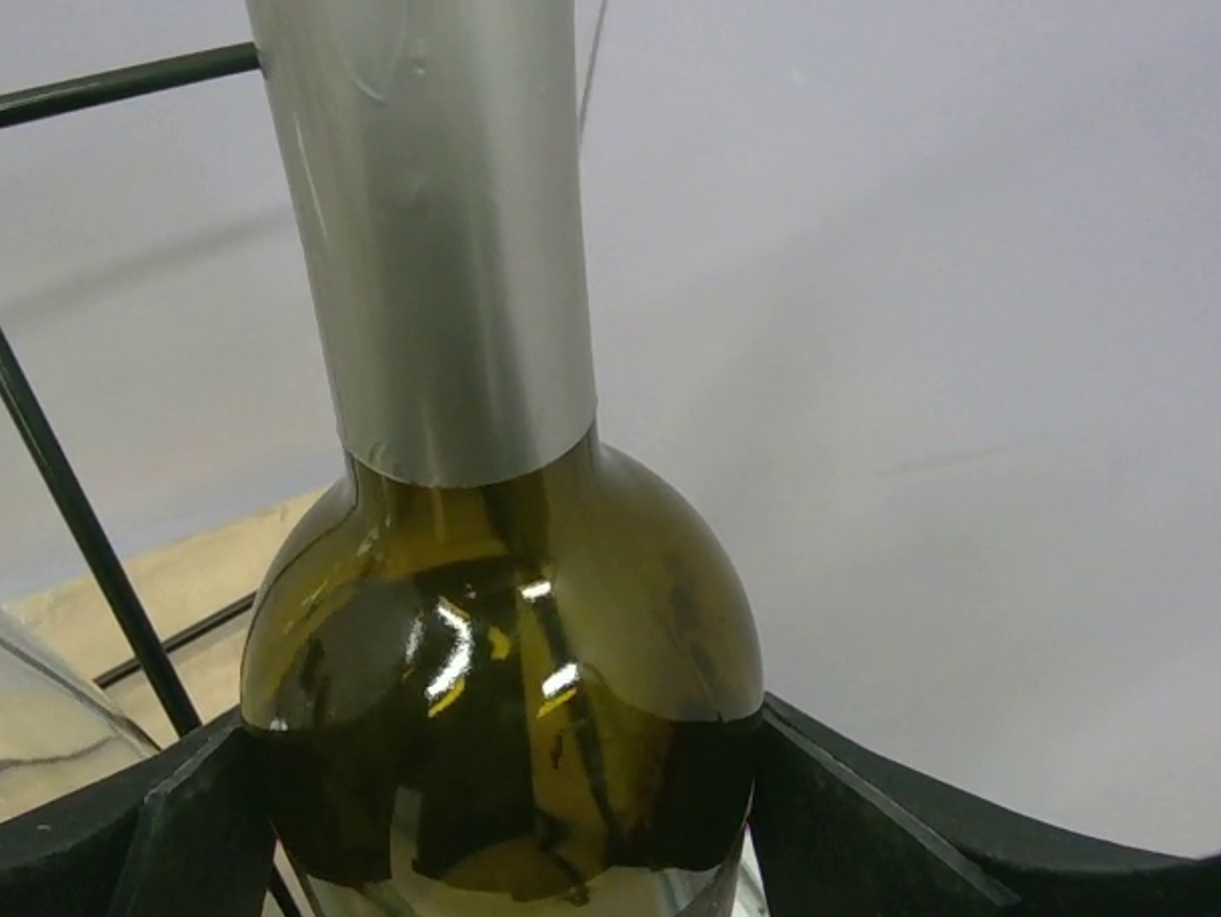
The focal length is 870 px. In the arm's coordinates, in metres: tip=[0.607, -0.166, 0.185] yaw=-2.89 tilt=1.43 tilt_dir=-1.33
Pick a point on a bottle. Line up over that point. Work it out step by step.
Bottle: pixel (503, 655)
Spot straight below the gripper: (514, 704)
Error right in the image ≈ -0.006 m
Error up in the image ≈ -0.018 m (measured parallel to the ground, though from here the point appears above the landing spot)
Image right, in the arm's axes = (cos(yaw), sin(yaw)) = (cos(-2.89), sin(-2.89)) = (-0.969, -0.249)
Image up, in the arm's axes = (-sin(yaw), cos(yaw)) = (0.249, -0.969)
Move = error right × image right + error up × image up = -0.006 × (-0.969, -0.249) + (-0.018) × (0.249, -0.969) = (0.001, 0.019) m
Goal = tip + move = (0.607, -0.166) + (0.001, 0.019) = (0.608, -0.147) m
Distance to move = √(0.001² + 0.019²) = 0.019 m
Lined up before the move (within 0.02 m)? 0.019 < 0.02, so yes
